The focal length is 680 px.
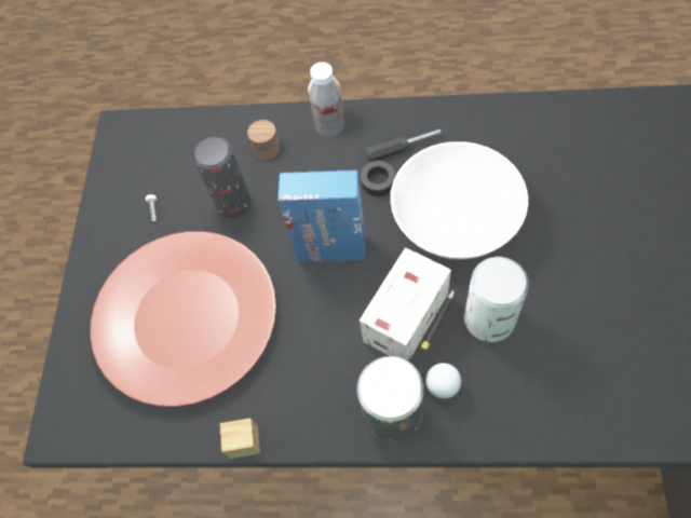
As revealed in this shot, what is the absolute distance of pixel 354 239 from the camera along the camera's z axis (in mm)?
909

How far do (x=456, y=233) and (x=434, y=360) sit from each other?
190 millimetres

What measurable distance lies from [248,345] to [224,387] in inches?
2.55

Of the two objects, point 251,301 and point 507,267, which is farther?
point 251,301

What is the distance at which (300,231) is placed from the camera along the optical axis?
0.893m

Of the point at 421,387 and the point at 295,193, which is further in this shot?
the point at 295,193

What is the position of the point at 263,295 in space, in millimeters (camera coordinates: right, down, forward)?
(-112, 49, 934)

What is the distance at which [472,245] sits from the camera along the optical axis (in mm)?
952

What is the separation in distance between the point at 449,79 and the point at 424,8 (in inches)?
13.57

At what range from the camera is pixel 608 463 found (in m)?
0.815

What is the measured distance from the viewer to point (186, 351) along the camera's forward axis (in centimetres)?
92.0

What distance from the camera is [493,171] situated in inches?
38.33

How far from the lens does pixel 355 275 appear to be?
3.131 feet

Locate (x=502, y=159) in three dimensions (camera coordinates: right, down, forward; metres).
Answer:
(0.219, -0.139, 0.954)

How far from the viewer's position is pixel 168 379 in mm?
898

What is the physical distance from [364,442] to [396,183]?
1.157ft

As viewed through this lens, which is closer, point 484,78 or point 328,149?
point 328,149
